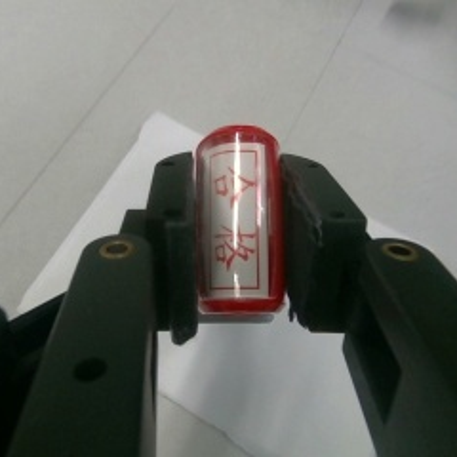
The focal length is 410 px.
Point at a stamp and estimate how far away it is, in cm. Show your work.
Pixel: (238, 227)
Edges: (238, 126), (238, 318)
Size in the image = 318 - 126 = 192 px
True size ~ 4.9 cm
Depth = focal length * true size / size in the image = 410 * 4.9 / 192 = 10.5 cm
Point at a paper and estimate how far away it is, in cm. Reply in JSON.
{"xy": [237, 391], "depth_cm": 16.0}
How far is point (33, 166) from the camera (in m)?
0.191
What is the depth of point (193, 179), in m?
0.104
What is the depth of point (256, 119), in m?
0.208
